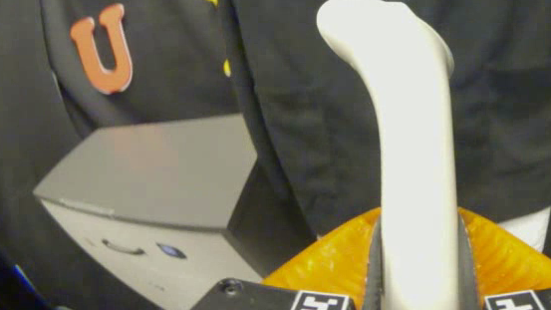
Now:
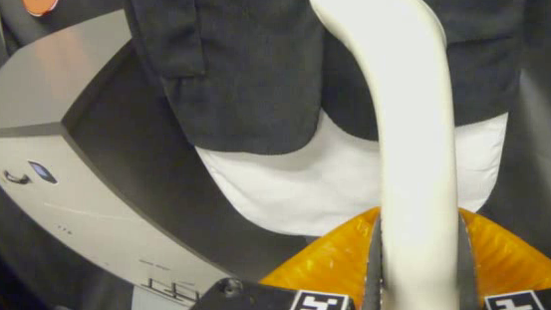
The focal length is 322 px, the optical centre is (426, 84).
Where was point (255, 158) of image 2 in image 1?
hidden
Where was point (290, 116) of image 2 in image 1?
hidden
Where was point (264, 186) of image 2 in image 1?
hidden
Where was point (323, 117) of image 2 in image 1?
hidden
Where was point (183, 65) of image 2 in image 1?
[317, 181]
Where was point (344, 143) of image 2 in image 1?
hidden
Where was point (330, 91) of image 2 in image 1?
hidden
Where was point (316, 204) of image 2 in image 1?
hidden
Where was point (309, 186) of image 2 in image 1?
hidden
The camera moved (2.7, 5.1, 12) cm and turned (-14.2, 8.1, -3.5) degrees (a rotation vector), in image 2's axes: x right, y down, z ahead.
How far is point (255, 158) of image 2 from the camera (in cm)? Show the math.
In image 1: hidden, so can't triangulate
Depth by eye ≈ 26.7 cm
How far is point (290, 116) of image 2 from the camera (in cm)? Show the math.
In image 1: hidden, so can't triangulate
Depth by eye ≈ 24.1 cm
